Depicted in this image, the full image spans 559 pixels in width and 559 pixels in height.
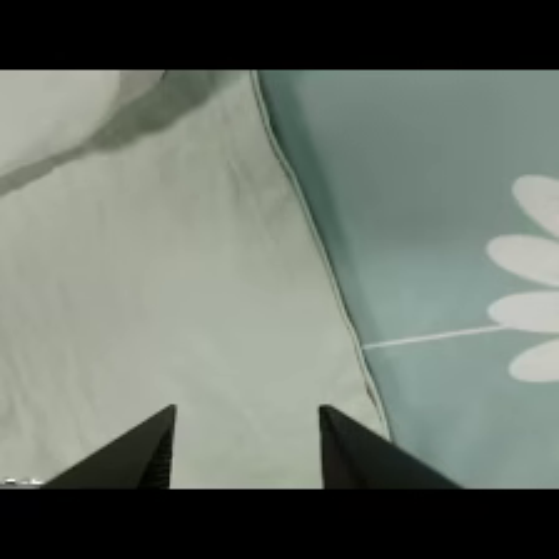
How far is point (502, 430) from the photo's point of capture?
213mm

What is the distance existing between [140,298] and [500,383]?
173 mm

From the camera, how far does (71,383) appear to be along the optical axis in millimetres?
362

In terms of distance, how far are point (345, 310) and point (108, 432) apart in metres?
0.195

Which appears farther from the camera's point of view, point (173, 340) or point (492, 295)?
point (173, 340)

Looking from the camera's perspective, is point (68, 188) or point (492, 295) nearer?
point (492, 295)

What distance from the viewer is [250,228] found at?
0.780ft

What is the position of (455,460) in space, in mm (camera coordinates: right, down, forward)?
(85, 60, 229)

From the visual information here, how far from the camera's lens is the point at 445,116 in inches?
7.08

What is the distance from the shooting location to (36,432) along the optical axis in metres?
0.398

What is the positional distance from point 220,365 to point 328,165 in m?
0.115

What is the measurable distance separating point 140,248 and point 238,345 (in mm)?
68

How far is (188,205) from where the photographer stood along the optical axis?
25.3 centimetres

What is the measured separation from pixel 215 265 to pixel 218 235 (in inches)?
0.57

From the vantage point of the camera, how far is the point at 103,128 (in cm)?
26.5

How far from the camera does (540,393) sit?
0.199 metres

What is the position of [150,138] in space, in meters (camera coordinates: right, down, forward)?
(-0.040, -0.075, 0.250)

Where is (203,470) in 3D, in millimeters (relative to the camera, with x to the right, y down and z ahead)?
(-22, 89, 318)

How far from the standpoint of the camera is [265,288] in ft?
0.807

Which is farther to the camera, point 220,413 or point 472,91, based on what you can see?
point 220,413

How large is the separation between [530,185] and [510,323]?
47mm
